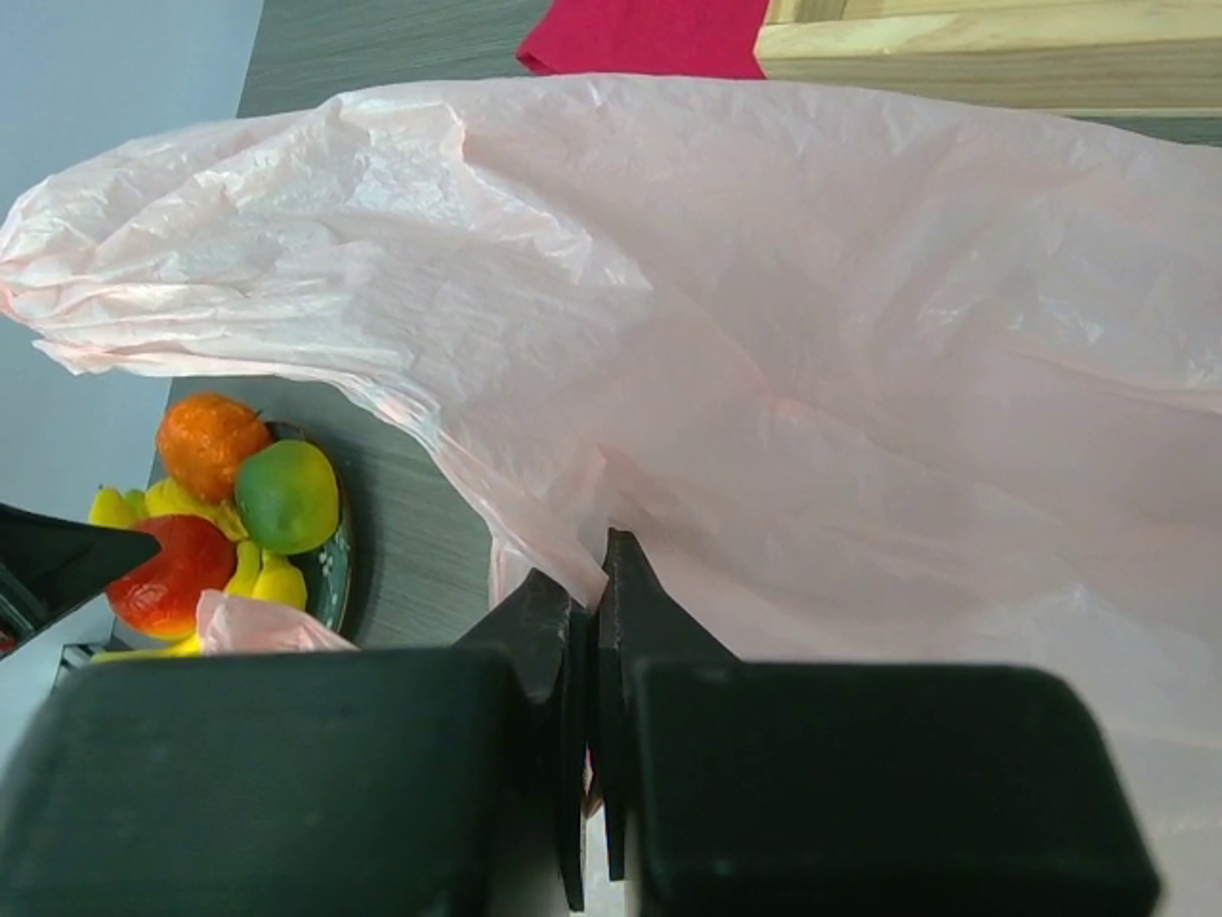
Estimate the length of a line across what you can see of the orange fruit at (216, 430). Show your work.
Physical span: about 7.0 cm
Opposite edges: (179, 483), (237, 402)
Span in pixels = sqrt((237 - 179)^2 + (483 - 402)^2) = 100 px
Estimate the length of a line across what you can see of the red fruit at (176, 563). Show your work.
Physical span: about 7.6 cm
Opposite edges: (147, 635), (196, 518)
Span in pixels = sqrt((196 - 147)^2 + (635 - 518)^2) = 127 px
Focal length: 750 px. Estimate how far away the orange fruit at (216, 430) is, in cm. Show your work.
Distance from the camera = focal length * physical span / span in pixels = 750 * 7.0 / 100 = 52.5 cm
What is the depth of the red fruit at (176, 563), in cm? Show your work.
Distance from the camera = focal length * physical span / span in pixels = 750 * 7.6 / 127 = 44.9 cm
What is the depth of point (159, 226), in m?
0.138
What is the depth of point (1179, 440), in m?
0.224
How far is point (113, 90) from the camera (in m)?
0.653
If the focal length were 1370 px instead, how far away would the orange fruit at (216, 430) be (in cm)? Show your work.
Distance from the camera = focal length * physical span / span in pixels = 1370 * 7.0 / 100 = 95.9 cm
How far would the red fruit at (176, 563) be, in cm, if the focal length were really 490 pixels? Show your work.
Distance from the camera = focal length * physical span / span in pixels = 490 * 7.6 / 127 = 29.3 cm
